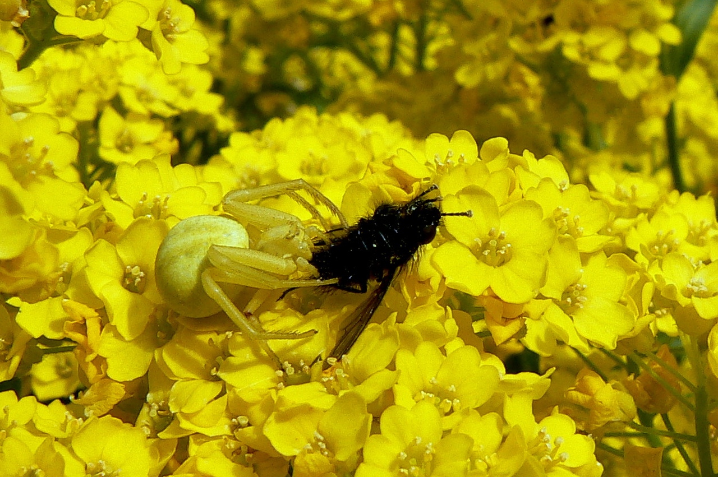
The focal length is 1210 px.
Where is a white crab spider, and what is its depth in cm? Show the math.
Position in the image: (241, 259)
Edge pixels: (162, 296), (337, 209)
Size in pixels = √((337 - 162)² + (296 - 209)²) = 195 px
Real size ≈ 1.1 cm
Depth = focal length × real size / size in pixels = 1210 × 1.1 / 195 = 6.8 cm
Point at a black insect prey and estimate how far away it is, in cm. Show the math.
Position in the image: (376, 254)
Edge pixels: (328, 356), (435, 184)
Size in pixels = √((435 - 328)² + (356 - 184)²) = 203 px
Real size ≈ 1.1 cm
Depth = focal length × real size / size in pixels = 1210 × 1.1 / 203 = 6.6 cm
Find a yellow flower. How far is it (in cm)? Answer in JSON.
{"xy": [127, 274], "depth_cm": 7.0}
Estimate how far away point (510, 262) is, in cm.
6.8
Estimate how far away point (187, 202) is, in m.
0.076
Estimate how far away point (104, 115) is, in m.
0.094
